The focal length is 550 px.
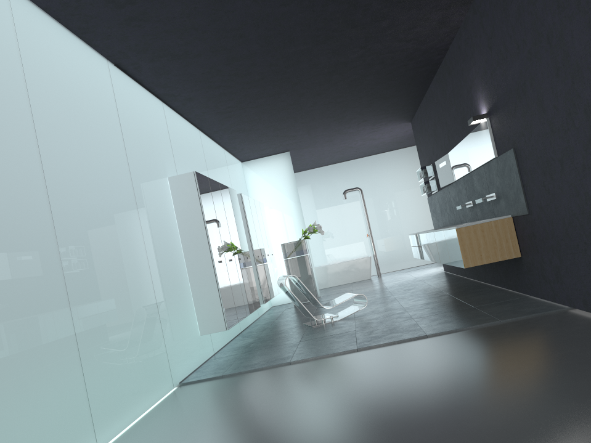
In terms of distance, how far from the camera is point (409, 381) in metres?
4.33

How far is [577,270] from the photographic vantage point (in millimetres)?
5410

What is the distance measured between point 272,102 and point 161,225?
3.51 meters

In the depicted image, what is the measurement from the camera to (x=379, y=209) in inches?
687

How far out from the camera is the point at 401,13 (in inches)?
267

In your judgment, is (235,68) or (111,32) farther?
(235,68)

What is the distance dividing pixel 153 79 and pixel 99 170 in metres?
2.25

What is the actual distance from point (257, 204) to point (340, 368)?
747 cm

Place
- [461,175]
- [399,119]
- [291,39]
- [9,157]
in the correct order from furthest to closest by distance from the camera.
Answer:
[399,119], [461,175], [291,39], [9,157]

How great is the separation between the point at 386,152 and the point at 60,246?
14.2 meters

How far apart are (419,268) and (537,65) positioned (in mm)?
11470

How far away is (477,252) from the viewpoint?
7.12 m

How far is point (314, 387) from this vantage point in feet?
15.8

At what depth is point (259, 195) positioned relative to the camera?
45.8 ft

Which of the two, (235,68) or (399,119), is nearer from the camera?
(235,68)

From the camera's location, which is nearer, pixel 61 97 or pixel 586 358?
pixel 586 358

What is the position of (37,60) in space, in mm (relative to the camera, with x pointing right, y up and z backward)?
(-2177, 1355, -4644)

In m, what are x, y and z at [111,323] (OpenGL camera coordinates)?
(-1.65, -0.92, -4.91)

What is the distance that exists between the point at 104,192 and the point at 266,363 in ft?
8.69

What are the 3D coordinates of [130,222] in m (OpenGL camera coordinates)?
(-1.77, -0.01, -5.88)

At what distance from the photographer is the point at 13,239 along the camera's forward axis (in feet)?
12.3

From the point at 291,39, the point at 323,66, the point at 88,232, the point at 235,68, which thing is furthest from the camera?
the point at 323,66

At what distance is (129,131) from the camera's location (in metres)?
6.47
